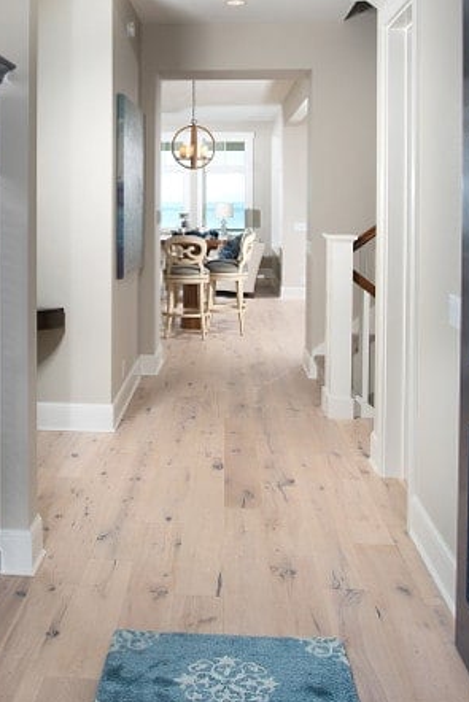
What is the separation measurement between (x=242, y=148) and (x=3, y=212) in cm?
1283

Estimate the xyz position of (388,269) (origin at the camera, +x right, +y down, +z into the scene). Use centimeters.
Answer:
(74, -41, 429)

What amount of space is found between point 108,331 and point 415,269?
7.02 ft

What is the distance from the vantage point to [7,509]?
10.4 ft

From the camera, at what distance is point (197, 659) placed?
2.75 meters

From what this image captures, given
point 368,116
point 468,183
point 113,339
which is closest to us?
point 468,183

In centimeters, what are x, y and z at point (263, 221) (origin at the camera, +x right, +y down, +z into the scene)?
(49, -225, 1482)

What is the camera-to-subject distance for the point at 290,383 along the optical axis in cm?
670

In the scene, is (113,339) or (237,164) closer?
(113,339)

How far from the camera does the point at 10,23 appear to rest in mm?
2860

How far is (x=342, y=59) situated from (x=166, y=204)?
10358mm

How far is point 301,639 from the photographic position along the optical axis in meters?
2.91

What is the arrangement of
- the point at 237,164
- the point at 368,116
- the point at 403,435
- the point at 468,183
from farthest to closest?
the point at 237,164, the point at 368,116, the point at 403,435, the point at 468,183

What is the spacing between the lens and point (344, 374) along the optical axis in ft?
18.6

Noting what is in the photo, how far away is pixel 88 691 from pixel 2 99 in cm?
189

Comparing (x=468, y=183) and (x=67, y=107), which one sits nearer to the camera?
(x=468, y=183)

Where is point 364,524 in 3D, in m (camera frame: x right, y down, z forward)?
(0.54, 0.71, 3.91)

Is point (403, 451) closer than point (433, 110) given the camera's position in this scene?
No

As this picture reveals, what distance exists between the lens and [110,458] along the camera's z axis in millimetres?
4746

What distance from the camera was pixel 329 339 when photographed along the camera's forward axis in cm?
563

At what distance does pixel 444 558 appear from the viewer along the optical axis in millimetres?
3264

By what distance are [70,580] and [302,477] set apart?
62.9 inches

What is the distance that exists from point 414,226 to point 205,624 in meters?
1.75
